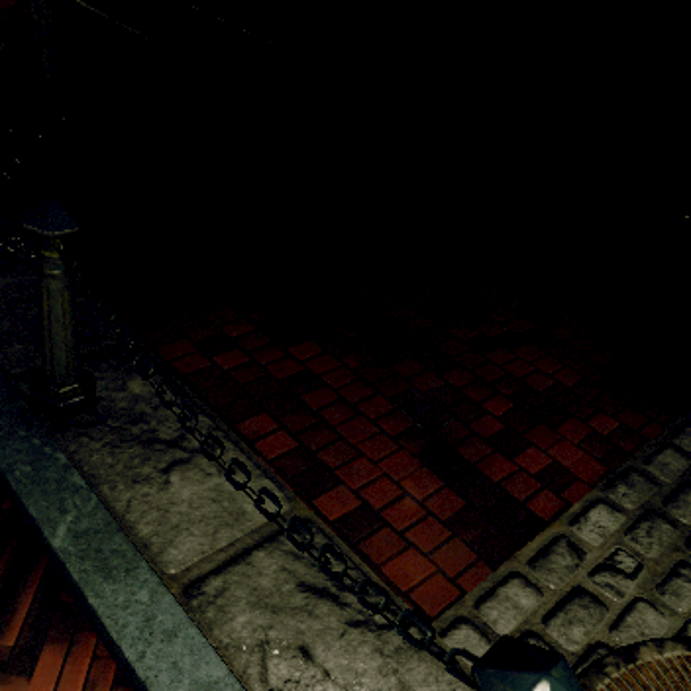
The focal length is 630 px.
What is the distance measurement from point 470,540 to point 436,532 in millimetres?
139

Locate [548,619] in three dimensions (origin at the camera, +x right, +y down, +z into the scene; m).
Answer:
(0.72, 1.00, 2.27)

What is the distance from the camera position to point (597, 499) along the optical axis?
9.43ft

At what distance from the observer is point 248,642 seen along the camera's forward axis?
1.87m

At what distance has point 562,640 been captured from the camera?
2206mm

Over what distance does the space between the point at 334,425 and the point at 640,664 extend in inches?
57.6

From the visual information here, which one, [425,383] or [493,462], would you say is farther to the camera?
[425,383]

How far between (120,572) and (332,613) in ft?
2.40

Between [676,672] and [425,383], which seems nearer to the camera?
[676,672]

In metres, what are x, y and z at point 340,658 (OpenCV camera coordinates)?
(-0.02, 1.02, 1.92)

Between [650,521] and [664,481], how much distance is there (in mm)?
319

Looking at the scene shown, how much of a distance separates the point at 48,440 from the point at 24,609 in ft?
2.22

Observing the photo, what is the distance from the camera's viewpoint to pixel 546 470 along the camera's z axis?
299 centimetres

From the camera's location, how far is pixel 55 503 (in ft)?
6.86

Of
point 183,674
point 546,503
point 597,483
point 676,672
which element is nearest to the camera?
point 183,674

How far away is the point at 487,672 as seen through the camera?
3.69 feet

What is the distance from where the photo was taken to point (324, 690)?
5.96ft

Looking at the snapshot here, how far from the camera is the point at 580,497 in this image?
2.88 metres

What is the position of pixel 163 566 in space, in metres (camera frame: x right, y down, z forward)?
(-0.63, 0.77, 2.01)

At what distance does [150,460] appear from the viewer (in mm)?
2390

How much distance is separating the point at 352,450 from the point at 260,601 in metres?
0.91

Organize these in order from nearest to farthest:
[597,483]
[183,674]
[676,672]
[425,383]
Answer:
[183,674] → [676,672] → [597,483] → [425,383]
